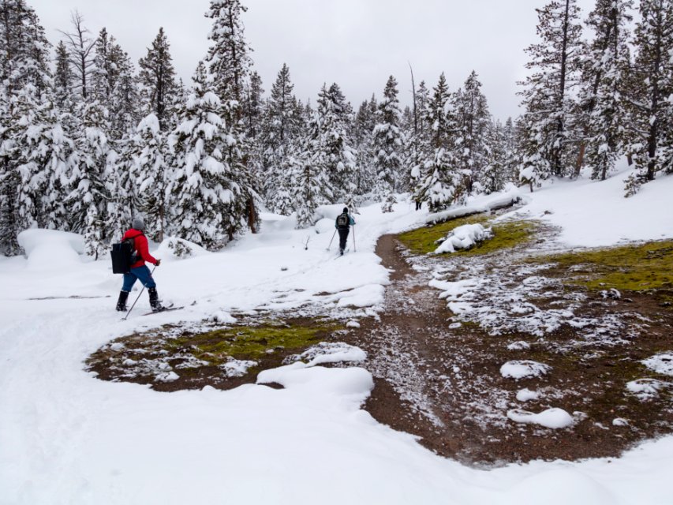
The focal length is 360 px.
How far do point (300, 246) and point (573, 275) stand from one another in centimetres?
1296

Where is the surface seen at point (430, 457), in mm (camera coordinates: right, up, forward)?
(972, -2115, 3706)

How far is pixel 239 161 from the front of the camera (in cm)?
2335

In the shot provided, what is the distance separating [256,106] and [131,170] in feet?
78.3

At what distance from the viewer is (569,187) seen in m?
25.6

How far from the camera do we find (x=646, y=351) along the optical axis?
5.55 metres

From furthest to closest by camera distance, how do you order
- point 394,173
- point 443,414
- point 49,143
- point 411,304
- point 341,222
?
point 394,173 > point 49,143 > point 341,222 > point 411,304 > point 443,414

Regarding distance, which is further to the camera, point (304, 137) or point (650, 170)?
point (304, 137)

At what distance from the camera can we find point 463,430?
4328mm

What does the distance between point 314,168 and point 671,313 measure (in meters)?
23.7

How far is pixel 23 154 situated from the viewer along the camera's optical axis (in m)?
24.3

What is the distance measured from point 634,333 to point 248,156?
991 inches

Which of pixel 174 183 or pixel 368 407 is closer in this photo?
pixel 368 407

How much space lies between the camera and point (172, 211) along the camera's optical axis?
2388cm

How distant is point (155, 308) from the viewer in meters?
9.01

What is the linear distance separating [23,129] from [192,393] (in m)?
28.4

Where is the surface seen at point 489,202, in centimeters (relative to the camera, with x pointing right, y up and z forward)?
(1074, 352, 2500)

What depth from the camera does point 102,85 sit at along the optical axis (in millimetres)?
33620

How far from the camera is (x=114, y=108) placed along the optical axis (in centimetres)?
3134

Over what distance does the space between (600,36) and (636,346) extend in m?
31.1

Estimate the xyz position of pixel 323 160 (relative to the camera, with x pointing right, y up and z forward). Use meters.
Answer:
(-1.24, 8.64, 33.92)

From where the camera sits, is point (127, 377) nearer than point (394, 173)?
Yes

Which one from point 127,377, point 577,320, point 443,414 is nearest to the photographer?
point 443,414
